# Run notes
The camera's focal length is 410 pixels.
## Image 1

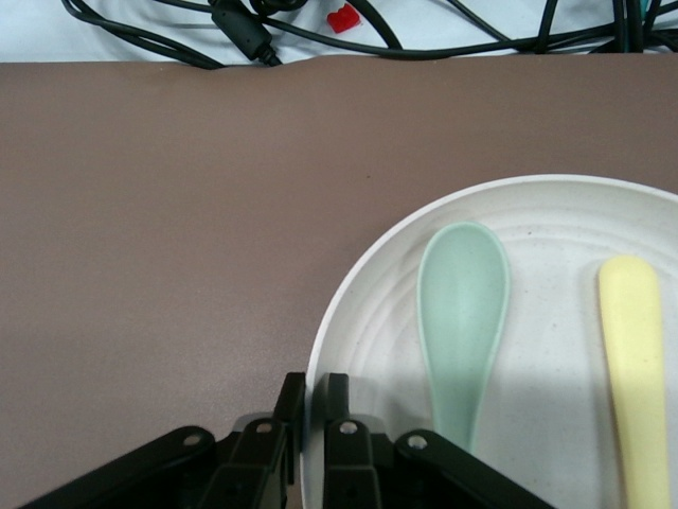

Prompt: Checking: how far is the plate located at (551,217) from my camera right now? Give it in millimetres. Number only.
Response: 180

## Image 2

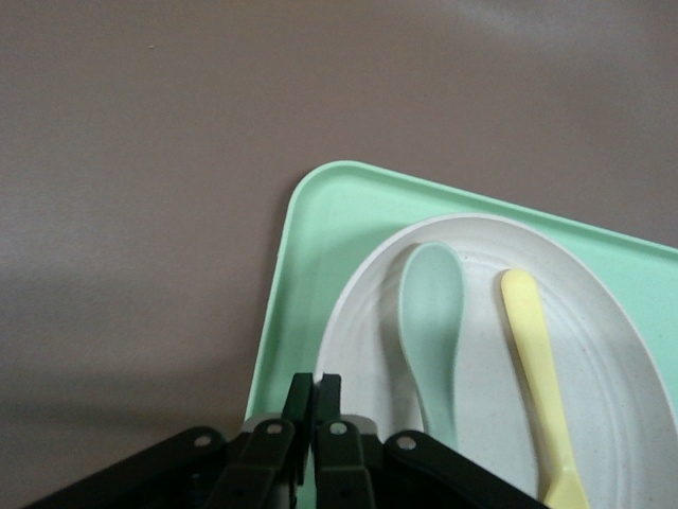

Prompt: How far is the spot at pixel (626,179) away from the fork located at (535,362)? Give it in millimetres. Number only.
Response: 183

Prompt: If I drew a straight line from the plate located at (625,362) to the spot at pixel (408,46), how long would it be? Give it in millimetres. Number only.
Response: 218

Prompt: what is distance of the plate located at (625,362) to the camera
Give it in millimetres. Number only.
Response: 196

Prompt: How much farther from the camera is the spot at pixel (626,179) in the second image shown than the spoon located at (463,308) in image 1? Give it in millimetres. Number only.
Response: 115

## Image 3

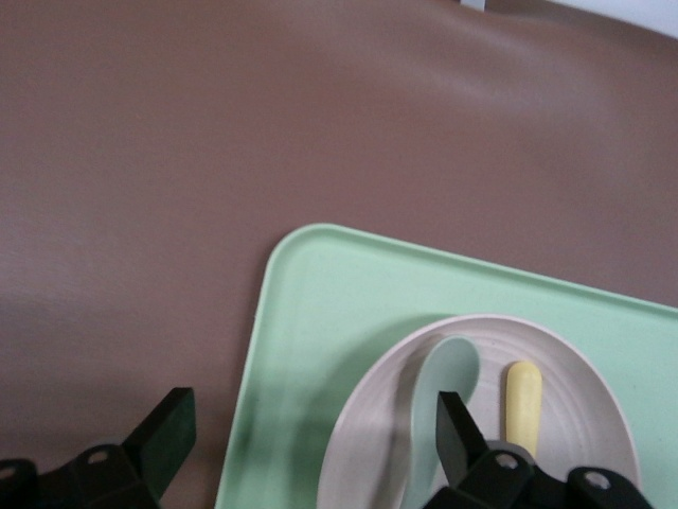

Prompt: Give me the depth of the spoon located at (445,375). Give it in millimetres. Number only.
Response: 228

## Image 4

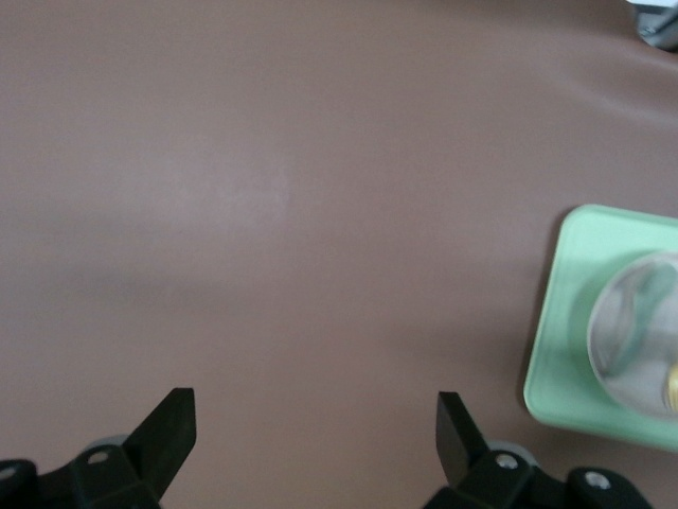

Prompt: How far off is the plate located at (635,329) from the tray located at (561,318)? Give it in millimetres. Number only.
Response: 78

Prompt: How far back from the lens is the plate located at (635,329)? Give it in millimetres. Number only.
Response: 473

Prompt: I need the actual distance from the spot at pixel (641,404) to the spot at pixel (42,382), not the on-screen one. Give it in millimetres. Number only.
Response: 758

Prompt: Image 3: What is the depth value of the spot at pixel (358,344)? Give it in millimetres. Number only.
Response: 242

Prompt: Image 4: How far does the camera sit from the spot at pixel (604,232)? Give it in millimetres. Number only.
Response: 484

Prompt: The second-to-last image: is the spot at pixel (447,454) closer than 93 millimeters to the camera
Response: no

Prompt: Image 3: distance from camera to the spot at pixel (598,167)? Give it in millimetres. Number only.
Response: 314

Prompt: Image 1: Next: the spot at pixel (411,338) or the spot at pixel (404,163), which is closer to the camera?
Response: spot at pixel (411,338)

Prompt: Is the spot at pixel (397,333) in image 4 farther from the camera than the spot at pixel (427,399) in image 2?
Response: yes

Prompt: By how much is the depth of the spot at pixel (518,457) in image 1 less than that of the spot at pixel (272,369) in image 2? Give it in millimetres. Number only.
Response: 58

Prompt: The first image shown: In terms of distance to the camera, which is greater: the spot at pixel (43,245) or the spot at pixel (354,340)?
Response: spot at pixel (43,245)

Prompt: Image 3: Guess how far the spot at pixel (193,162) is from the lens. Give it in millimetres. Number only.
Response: 240

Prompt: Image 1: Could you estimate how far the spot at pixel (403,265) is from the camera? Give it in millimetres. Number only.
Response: 184

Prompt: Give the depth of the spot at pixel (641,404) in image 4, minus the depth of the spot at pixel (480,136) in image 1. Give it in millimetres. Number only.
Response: 263

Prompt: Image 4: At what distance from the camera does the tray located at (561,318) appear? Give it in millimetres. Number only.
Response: 492

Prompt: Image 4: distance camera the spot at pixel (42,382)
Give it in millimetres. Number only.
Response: 551

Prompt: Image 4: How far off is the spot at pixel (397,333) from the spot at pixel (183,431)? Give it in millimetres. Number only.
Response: 391

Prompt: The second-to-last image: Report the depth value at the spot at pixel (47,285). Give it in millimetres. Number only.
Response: 211

